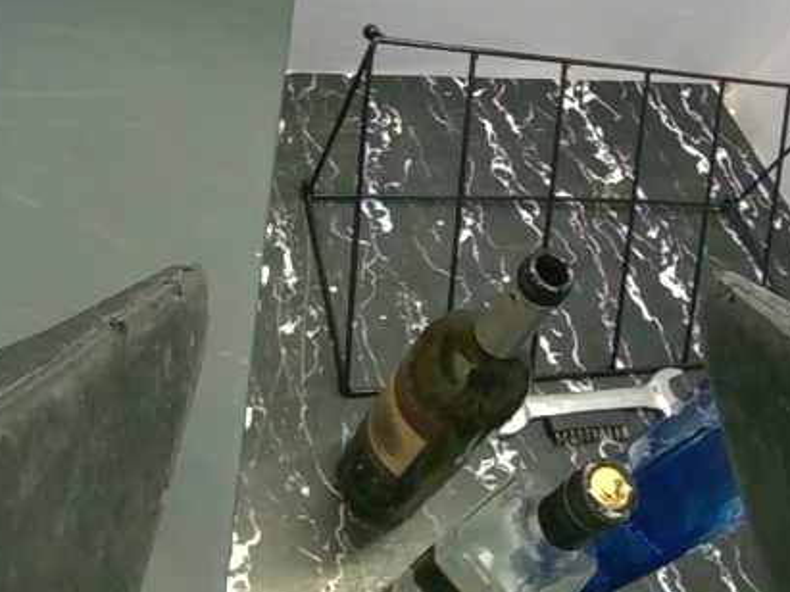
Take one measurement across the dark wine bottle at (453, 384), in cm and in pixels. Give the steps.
Actual size ≈ 6.7 cm
Opposite edges: (413, 344), (496, 427)
Apparent size = √((496 - 413)² + (427 - 344)²) = 117 px
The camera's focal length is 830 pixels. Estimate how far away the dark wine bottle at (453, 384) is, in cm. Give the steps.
Depth = focal length × actual size / apparent size = 830 × 6.7 / 117 = 47.5 cm
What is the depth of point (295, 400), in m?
0.63
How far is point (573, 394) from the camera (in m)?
0.73
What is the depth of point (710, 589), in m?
0.66
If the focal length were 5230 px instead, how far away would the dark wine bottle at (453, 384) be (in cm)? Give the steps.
Depth = focal length × actual size / apparent size = 5230 × 6.7 / 117 = 299.5 cm
